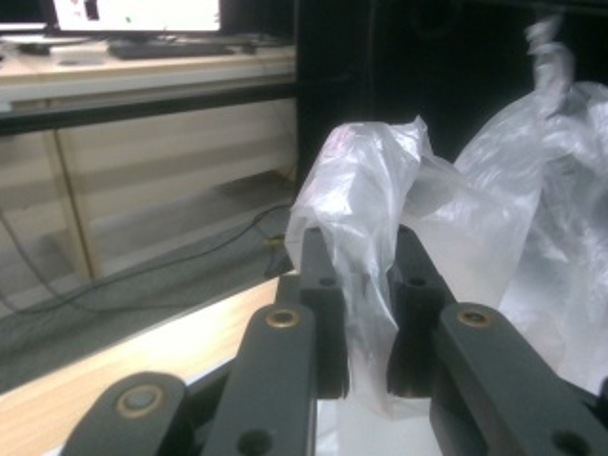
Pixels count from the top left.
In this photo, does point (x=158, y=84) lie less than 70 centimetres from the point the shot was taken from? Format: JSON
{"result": false}
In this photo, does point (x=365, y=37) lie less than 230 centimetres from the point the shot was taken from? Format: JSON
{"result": true}
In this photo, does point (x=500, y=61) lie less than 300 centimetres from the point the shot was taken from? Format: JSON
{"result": true}
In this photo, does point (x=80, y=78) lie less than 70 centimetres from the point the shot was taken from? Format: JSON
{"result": false}
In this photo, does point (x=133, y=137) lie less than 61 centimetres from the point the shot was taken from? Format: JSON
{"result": false}
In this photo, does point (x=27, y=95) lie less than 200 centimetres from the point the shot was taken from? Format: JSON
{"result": true}
